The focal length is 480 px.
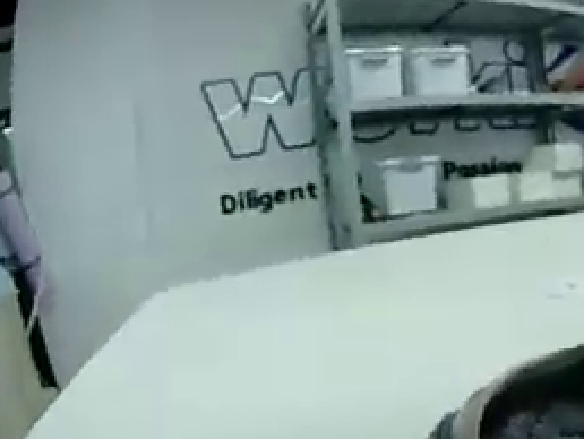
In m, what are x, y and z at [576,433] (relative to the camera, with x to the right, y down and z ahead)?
(0.084, 0.064, 0.116)

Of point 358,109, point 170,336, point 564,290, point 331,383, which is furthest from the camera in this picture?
point 358,109

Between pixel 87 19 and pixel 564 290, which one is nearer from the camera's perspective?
pixel 564 290

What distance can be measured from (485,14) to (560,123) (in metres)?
0.92

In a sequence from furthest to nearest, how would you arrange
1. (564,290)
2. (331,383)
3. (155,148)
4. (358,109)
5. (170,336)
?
(155,148)
(358,109)
(170,336)
(564,290)
(331,383)

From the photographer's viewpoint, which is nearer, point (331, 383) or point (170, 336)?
point (331, 383)

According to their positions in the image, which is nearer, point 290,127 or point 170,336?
point 170,336

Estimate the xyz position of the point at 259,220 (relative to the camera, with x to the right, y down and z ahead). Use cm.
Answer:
(-18.2, 0.3, 265.5)

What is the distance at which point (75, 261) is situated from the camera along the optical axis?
2.35 meters

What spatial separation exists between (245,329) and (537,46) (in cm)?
311.5

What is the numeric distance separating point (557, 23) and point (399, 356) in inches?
116.48

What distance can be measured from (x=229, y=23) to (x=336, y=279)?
230.9cm

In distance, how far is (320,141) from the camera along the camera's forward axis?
2656mm

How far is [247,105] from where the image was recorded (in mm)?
2625

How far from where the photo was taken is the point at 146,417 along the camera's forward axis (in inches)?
11.67

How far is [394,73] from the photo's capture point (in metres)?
2.10

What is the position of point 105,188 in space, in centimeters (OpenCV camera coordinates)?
(-99.2, -19.2, 239.8)

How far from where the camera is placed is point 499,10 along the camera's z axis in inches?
91.66

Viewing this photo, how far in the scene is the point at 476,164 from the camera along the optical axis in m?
2.79

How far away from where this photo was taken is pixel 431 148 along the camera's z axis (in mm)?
2754

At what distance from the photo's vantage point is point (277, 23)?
8.628ft

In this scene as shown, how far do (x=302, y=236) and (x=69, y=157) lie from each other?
1.38 meters

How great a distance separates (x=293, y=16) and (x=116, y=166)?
1.25 m
